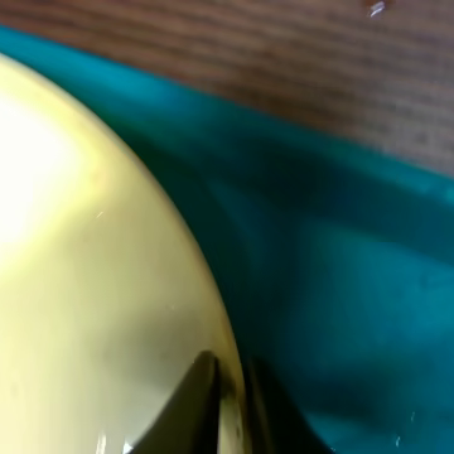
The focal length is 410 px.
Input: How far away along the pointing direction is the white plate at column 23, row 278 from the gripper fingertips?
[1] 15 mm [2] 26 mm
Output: [1]
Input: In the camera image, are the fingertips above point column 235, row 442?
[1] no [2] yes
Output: [2]
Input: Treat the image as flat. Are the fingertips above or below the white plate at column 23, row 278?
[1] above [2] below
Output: [2]
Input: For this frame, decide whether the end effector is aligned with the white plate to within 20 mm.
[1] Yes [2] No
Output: [2]
